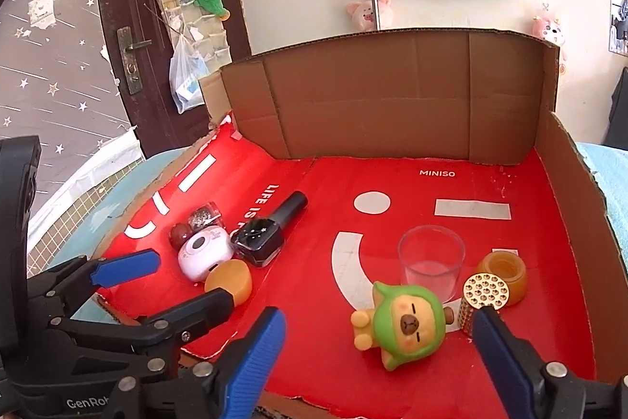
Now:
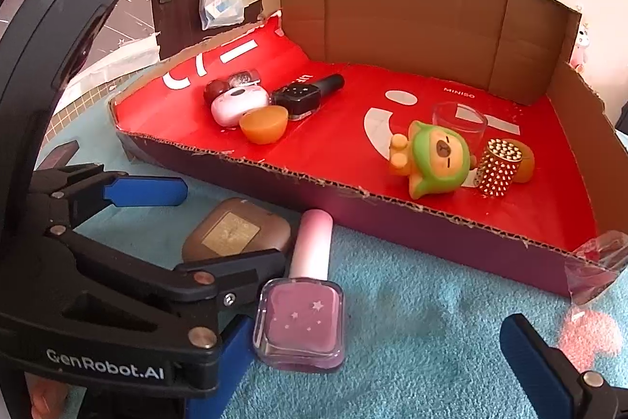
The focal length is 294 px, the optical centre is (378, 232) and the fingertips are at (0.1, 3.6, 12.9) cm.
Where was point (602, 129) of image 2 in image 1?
[598, 232]
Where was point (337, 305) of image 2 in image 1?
out of view
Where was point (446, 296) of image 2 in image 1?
out of view
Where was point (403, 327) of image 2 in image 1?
out of view
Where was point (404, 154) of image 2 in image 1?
[368, 334]
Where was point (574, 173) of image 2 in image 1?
[573, 276]
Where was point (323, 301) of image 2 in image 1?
out of view
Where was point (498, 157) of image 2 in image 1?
[476, 308]
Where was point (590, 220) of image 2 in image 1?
[589, 357]
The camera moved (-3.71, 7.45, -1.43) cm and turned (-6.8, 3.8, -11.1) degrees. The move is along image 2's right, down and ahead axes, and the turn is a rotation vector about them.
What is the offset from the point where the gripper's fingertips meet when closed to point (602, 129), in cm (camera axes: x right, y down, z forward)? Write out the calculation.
In image 1: (598, 232)
Lens distortion: too large to triangulate
Depth by eye: about 13.4 cm
Right of the camera: about 13.9 cm
Down from the camera: about -6.3 cm
Offset = (right, down, depth) - fingertips = (13.9, -6.3, 13.4) - (0.1, 3.6, 12.9) = (13.8, -9.9, 0.5) cm
Between the fingers? no
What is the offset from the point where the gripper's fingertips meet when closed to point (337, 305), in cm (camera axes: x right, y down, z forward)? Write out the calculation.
In image 1: out of view, so can't triangulate
Depth by eye: about 11.1 cm
Right of the camera = (x - centre x) * depth / focal length = (337 - 378) * 11.1 / 294 = -1.5 cm
Down from the camera = (y - centre y) * depth / focal length = (305 - 232) * 11.1 / 294 = 2.8 cm
Offset = (right, down, depth) - fingertips = (-1.5, 2.8, 11.1) - (0.1, 3.6, 12.9) = (-1.6, -0.8, -1.8) cm
Between the fingers? maybe
